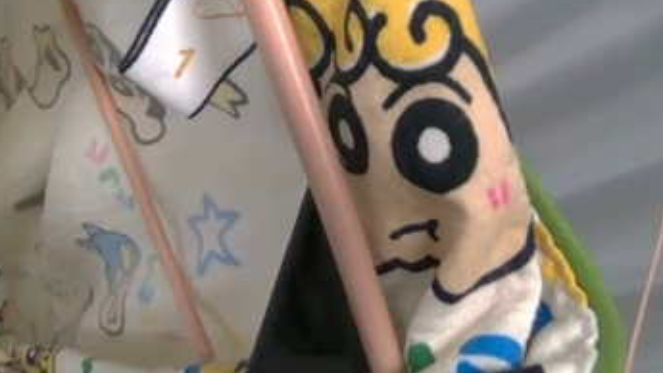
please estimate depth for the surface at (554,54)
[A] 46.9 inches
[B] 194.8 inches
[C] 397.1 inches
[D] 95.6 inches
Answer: A
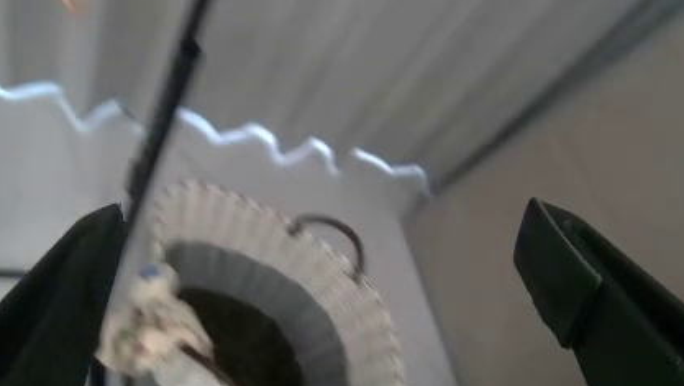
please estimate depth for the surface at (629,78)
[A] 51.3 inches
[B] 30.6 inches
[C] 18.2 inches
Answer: A
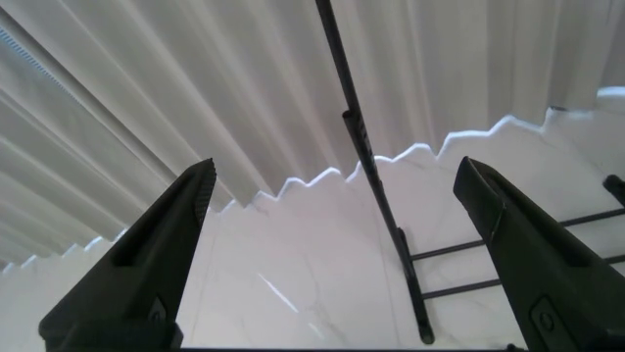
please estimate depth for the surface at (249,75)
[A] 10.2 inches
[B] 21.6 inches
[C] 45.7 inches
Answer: C
